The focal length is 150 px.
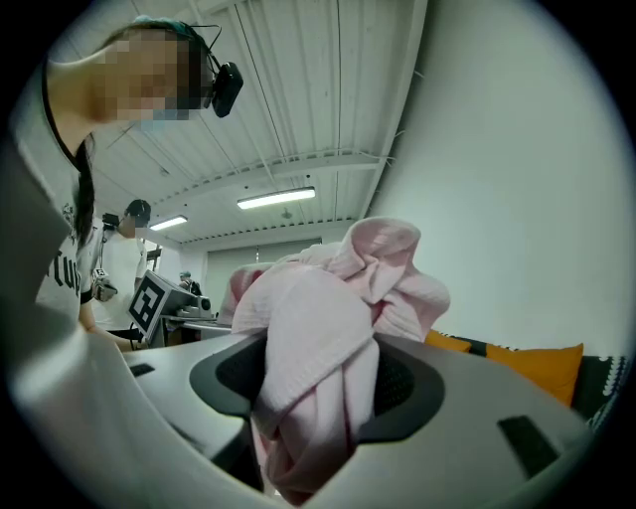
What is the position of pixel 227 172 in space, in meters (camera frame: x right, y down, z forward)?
(-1.389, -1.220, 1.933)

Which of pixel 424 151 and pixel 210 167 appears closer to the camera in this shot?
pixel 424 151

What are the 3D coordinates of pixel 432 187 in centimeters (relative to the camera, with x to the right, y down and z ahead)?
(109.4, -61.7, 115.8)

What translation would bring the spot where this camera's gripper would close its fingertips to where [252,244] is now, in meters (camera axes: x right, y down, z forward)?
(-1.793, -0.277, 3.854)

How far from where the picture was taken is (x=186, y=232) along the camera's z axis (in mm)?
3463

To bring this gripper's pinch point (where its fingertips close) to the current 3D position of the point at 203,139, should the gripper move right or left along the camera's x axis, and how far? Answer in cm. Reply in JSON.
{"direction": "left", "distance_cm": 141.9}

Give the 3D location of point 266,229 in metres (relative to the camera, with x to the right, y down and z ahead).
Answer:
(-1.411, -0.636, 3.999)

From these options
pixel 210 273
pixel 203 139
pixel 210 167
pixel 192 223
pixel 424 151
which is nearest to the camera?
pixel 424 151

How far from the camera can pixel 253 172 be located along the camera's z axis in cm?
196.3

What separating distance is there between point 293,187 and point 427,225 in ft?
6.918

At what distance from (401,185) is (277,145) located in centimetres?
168.6

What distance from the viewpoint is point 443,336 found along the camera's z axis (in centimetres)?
88.7

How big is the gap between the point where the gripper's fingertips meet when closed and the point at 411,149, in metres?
2.002

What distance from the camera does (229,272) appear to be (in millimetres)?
3974

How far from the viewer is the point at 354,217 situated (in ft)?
12.307

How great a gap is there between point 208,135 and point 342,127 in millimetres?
1644

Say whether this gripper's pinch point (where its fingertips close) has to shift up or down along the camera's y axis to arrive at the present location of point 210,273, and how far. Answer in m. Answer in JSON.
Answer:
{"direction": "down", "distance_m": 0.617}

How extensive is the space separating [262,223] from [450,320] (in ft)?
12.854

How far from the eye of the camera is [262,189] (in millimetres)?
2430

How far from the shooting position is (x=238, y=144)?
1.537 m

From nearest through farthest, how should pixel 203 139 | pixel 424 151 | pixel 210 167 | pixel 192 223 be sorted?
1. pixel 424 151
2. pixel 203 139
3. pixel 210 167
4. pixel 192 223

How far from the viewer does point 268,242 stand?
12.881ft

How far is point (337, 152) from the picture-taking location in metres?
1.861

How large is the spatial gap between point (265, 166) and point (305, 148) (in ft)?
1.909

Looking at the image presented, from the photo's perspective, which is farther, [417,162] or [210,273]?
[210,273]

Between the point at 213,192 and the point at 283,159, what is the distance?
1237mm

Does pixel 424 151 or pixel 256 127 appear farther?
pixel 256 127
